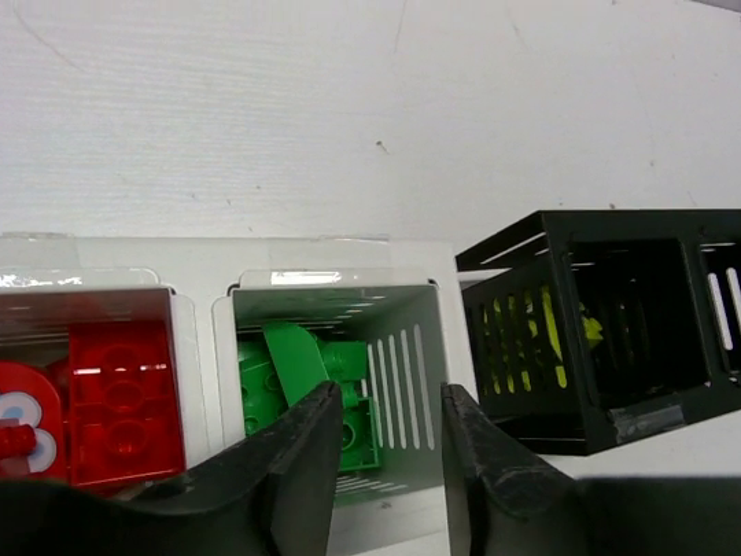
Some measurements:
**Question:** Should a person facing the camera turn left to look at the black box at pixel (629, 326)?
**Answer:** yes

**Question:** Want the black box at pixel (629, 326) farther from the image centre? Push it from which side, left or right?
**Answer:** left

